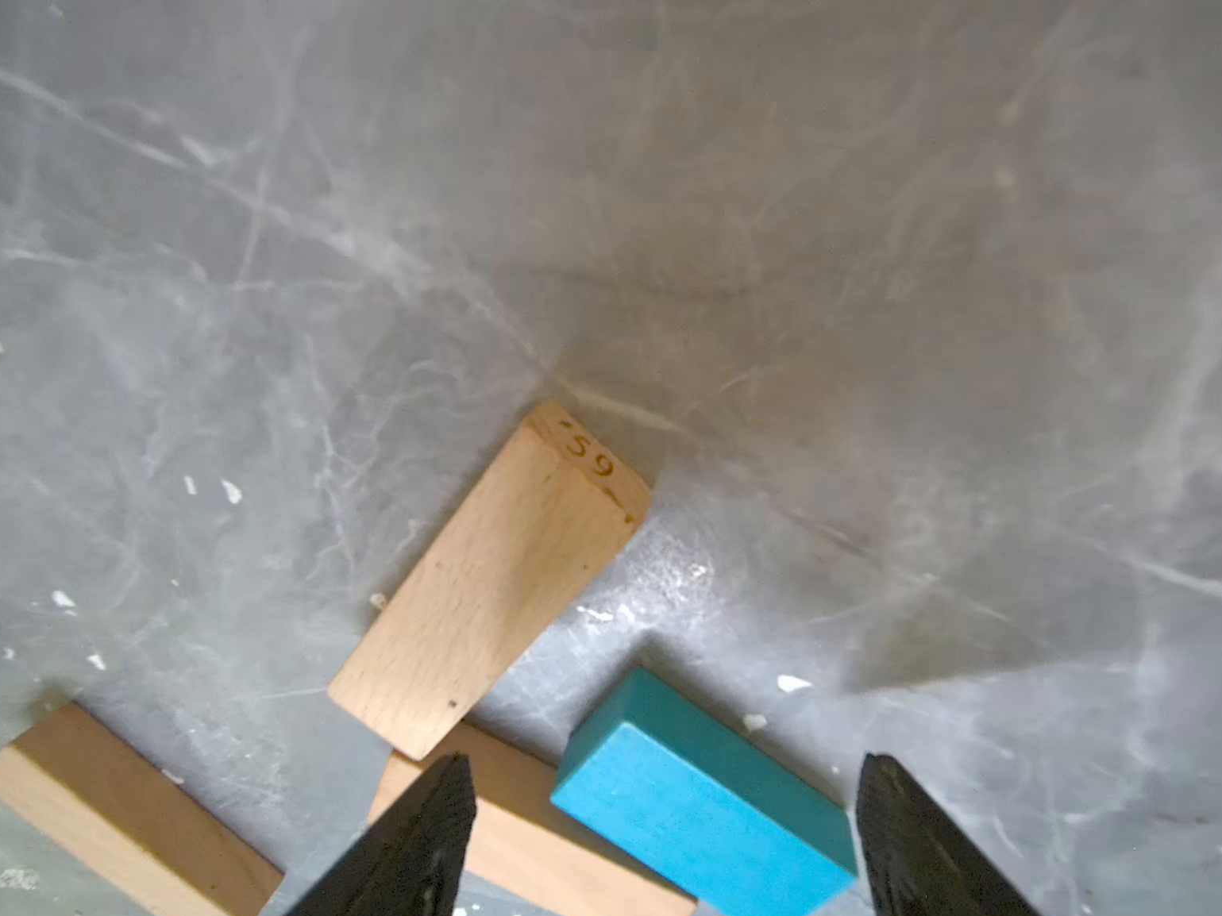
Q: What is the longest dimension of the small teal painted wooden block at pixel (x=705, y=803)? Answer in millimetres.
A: Around 63 mm, longest side.
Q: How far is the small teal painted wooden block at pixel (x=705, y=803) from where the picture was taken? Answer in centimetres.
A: The camera is 10.8 cm from the small teal painted wooden block at pixel (x=705, y=803).
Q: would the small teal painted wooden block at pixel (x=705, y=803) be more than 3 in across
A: no
